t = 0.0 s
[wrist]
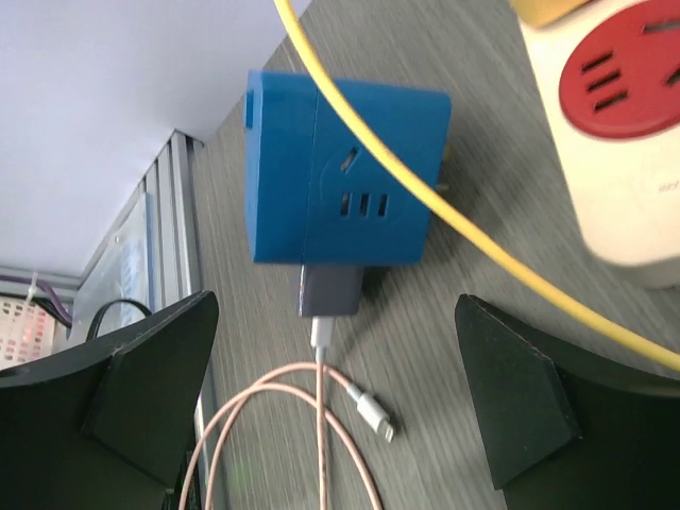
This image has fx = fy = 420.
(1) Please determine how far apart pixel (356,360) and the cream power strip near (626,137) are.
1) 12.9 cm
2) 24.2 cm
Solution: 1) 12.9 cm
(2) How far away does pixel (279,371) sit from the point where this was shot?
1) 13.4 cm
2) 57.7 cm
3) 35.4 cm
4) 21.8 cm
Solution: 4) 21.8 cm
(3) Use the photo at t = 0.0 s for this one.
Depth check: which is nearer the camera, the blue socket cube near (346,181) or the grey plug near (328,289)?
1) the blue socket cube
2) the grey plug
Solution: 1) the blue socket cube
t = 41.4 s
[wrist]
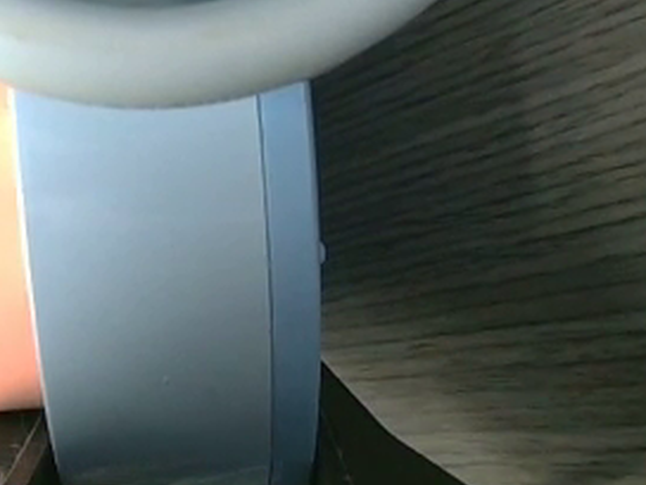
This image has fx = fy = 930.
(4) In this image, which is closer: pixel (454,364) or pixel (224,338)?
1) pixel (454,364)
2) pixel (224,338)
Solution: 2) pixel (224,338)
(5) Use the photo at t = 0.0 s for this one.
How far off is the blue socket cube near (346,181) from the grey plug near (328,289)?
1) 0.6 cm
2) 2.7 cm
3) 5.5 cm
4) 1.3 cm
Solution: 3) 5.5 cm
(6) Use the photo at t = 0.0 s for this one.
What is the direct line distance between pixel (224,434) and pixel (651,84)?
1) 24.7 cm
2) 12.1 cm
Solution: 1) 24.7 cm
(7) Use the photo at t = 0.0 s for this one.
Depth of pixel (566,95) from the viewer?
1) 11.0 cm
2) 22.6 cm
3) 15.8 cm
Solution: 1) 11.0 cm
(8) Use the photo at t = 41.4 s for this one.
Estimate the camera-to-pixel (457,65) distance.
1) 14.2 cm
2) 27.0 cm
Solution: 1) 14.2 cm
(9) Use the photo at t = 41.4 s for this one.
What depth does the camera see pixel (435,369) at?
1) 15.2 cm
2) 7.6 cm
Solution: 1) 15.2 cm
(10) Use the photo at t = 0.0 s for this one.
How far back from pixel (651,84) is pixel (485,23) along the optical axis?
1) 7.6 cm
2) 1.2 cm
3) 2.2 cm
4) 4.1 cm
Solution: 1) 7.6 cm
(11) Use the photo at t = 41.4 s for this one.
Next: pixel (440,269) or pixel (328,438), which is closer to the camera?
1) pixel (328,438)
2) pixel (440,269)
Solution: 1) pixel (328,438)
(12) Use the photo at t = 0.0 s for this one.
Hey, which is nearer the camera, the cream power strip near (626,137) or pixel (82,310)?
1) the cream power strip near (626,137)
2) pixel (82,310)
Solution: 1) the cream power strip near (626,137)
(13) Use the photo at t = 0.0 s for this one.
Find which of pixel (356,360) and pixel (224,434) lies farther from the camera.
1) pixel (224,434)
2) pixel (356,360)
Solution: 1) pixel (224,434)
